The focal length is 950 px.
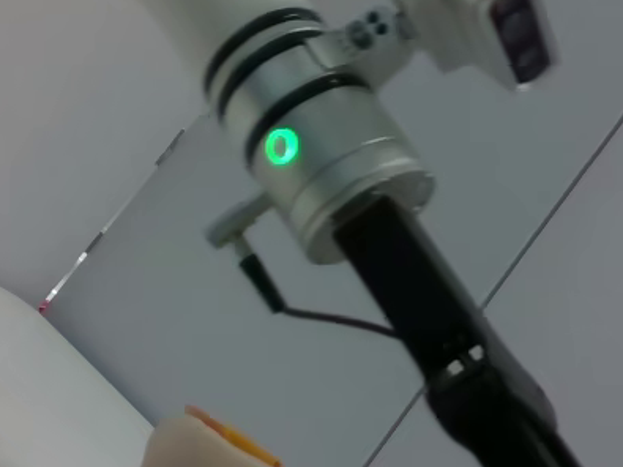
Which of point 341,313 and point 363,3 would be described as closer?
point 341,313

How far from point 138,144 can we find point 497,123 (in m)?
0.370

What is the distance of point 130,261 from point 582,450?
1.568 feet

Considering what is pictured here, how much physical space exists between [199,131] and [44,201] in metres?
0.161

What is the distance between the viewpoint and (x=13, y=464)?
47.3 centimetres

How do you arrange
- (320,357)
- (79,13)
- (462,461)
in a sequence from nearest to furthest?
(462,461), (320,357), (79,13)

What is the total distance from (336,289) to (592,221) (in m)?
0.209

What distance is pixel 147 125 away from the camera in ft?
3.112

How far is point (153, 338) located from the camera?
0.853 meters

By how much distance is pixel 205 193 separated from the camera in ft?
2.972

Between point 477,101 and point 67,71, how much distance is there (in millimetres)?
372

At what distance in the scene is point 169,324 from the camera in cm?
85.3

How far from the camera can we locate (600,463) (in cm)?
60.1

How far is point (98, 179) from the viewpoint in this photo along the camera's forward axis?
37.00 inches

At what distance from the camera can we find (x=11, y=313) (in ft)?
2.725

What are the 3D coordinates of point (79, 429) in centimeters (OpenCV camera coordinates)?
(-14.9, 12.7, 62.3)

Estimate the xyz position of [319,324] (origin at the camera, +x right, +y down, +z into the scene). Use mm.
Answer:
(6, 73, 769)

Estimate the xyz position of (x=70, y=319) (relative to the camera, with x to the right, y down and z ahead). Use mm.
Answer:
(-230, 82, 923)

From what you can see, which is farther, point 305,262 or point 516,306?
point 305,262

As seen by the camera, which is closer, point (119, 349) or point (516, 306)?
point (516, 306)

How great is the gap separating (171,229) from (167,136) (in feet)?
0.365

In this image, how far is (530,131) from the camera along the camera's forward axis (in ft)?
2.443

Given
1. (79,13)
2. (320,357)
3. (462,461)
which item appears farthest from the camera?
(79,13)
